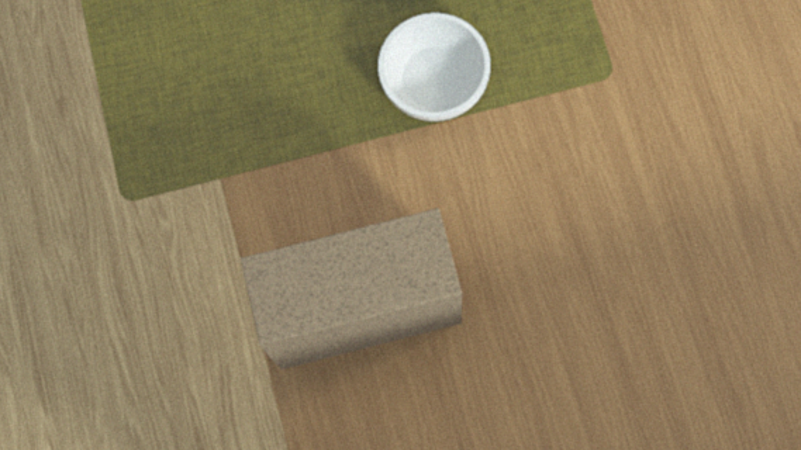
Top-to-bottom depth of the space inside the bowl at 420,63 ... 2.7 cm
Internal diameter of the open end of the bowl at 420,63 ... 7.9 cm
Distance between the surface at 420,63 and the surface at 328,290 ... 24.3 cm
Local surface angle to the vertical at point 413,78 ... 90 deg
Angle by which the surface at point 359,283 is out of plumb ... 90 deg
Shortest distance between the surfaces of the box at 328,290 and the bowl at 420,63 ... 9.6 cm
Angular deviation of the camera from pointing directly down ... 15 deg
